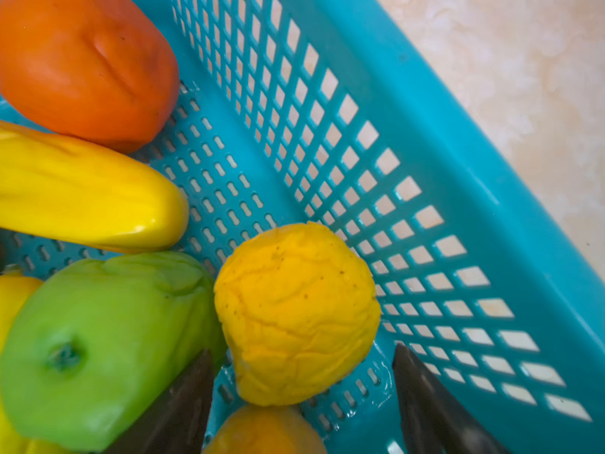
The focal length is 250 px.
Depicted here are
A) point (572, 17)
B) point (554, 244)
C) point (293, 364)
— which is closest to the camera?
point (554, 244)

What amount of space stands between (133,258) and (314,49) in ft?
0.32

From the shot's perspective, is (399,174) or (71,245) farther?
(71,245)

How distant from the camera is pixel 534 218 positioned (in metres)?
0.07

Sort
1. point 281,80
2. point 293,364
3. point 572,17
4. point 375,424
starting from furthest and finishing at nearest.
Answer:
point 572,17 > point 375,424 > point 281,80 > point 293,364

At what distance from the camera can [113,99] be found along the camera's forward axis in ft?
0.37

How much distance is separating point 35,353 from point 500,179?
5.09 inches

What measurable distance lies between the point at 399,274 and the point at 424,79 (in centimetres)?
7.4

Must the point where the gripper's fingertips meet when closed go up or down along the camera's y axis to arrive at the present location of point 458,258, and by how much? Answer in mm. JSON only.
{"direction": "up", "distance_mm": 39}

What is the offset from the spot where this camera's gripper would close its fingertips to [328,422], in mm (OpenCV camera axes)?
(15, 54, 50)

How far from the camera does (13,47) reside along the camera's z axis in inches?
3.71

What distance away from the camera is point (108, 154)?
111 millimetres

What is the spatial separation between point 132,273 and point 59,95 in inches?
3.16

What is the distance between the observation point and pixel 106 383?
0.07 metres

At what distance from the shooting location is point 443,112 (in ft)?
0.22

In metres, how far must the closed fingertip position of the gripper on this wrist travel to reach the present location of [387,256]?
0.06

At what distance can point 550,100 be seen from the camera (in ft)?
0.66

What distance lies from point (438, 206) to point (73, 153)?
142 millimetres

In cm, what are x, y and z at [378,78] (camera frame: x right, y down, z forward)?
(2.1, -3.8, 6.9)

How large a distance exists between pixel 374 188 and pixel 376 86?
0.04 meters

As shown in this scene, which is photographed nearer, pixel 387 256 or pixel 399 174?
pixel 399 174

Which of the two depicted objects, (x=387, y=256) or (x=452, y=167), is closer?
(x=452, y=167)

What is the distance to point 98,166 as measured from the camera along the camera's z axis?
0.347 feet

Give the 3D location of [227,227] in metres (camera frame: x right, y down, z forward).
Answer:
(-0.047, 0.000, 0.159)

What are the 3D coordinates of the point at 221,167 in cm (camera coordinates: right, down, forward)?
(-5.4, -3.7, 16.6)

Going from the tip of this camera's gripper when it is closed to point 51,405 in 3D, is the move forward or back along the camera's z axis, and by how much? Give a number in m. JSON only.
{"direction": "back", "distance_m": 0.032}

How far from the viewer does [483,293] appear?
0.270 ft
